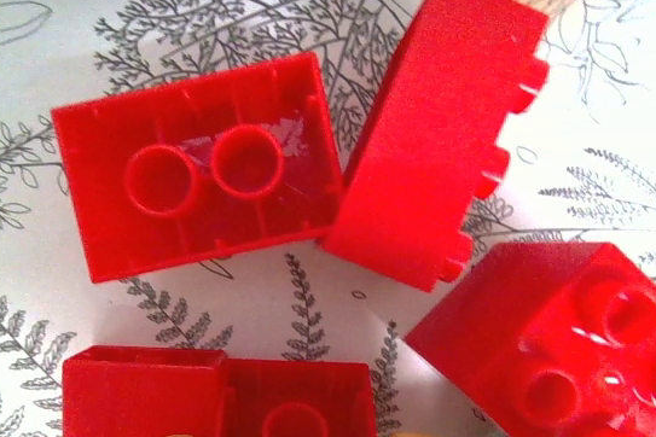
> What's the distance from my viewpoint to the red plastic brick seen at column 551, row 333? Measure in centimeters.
Estimated at 7.6 centimeters.
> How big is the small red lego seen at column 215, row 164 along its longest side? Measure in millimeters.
It measures roughly 47 millimeters.
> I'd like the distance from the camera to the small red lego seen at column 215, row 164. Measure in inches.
Estimated at 3.3 inches.
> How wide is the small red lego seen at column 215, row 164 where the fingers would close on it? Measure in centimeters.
Something like 3.1 centimeters.
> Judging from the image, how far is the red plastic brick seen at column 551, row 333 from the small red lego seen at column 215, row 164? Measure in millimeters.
Straight line: 63 millimeters.
